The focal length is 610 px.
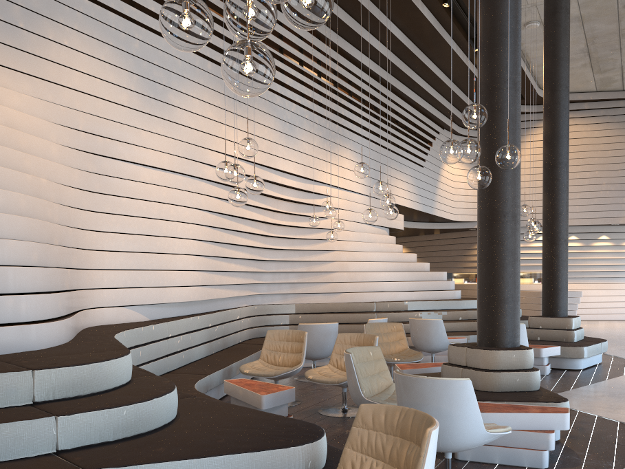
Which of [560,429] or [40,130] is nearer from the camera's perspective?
[560,429]

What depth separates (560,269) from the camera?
30.3 ft

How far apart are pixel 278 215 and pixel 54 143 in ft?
14.3

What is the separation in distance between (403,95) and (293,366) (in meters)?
8.50

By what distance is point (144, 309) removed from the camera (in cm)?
629

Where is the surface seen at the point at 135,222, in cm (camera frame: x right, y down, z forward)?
(-180, -12, 619)

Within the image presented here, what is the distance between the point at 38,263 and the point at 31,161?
3.24 feet

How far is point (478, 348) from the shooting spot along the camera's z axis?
5.23 meters

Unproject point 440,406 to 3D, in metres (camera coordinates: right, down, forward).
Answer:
(0.74, 0.99, 3.43)

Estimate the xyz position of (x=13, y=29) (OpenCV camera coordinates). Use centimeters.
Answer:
(-243, -165, 515)

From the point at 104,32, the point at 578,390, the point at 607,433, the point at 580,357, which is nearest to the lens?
the point at 607,433

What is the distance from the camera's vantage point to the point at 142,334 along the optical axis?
5.55m

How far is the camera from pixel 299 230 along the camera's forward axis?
389 inches

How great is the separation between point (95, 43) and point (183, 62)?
128 centimetres

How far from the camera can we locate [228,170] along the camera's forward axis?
494cm

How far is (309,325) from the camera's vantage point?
7.65 metres

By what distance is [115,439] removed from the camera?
2.85 m

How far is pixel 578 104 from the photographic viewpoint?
16.6m

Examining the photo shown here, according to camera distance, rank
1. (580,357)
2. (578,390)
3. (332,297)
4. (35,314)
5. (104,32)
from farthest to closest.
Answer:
(332,297) → (580,357) → (578,390) → (104,32) → (35,314)

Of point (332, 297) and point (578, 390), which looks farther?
point (332, 297)

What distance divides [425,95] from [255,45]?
12.7 m

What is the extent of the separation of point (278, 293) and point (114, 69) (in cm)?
488

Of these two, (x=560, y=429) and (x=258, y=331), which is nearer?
(x=560, y=429)
